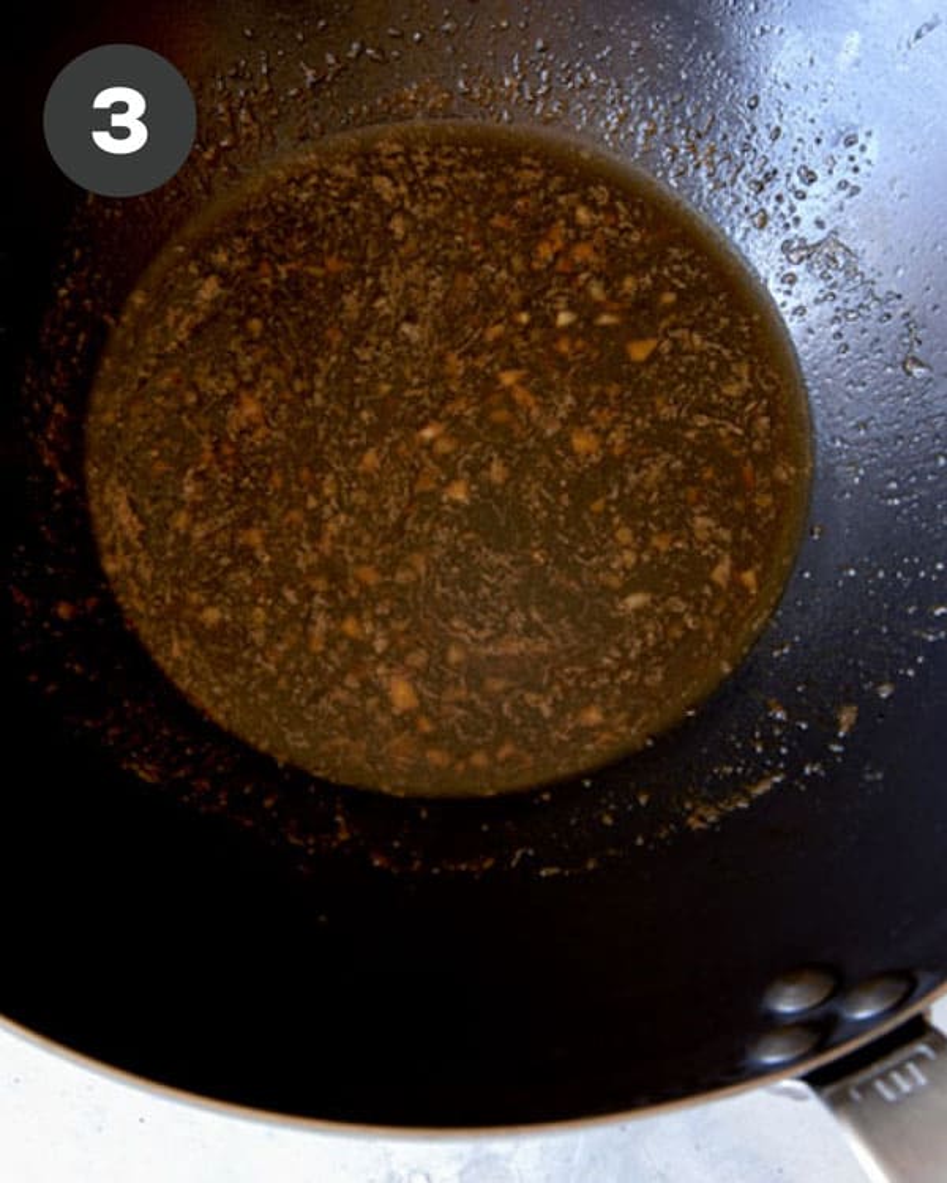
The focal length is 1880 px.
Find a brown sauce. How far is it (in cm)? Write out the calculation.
Location: (447, 458)
Endpoints: (87, 470), (807, 451)
Apparent size = √((807 - 87)² + (470 - 451)²) = 720 px
Real size ≈ 16.0 cm
Distance from the camera = focal length · real size / apparent size = 1880 · 16.0 / 720 = 41.8 cm
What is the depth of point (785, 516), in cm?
42.0
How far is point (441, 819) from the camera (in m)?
0.405
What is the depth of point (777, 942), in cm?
38.6
